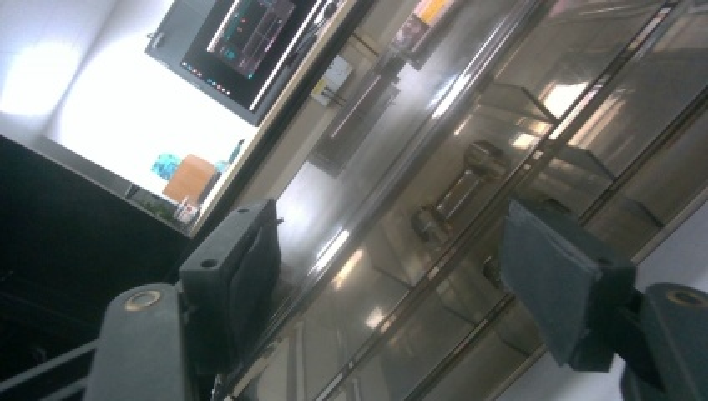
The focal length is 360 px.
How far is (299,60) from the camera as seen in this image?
1632 mm

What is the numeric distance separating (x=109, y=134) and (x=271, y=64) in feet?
9.589

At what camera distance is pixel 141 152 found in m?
3.764

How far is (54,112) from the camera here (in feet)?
11.564

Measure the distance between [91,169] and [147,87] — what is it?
1.030m

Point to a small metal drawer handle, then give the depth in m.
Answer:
(456,196), 0.116 m

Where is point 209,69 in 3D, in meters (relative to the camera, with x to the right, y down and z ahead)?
(-0.657, -0.595, 1.634)

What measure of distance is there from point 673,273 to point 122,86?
4396 mm

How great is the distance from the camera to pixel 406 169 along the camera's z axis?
109mm

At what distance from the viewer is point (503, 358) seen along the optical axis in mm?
148

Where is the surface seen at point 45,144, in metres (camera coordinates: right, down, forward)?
(-3.051, -0.556, 3.552)

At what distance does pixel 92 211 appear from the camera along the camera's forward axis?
3.415 feet

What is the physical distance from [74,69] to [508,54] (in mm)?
4473

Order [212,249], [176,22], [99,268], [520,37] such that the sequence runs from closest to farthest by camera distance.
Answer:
[212,249] → [520,37] → [99,268] → [176,22]

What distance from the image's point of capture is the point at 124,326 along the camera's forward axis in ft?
0.185

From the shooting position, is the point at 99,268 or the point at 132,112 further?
the point at 132,112

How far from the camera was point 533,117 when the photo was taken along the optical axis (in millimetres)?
110

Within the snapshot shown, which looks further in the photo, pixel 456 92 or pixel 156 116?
pixel 156 116
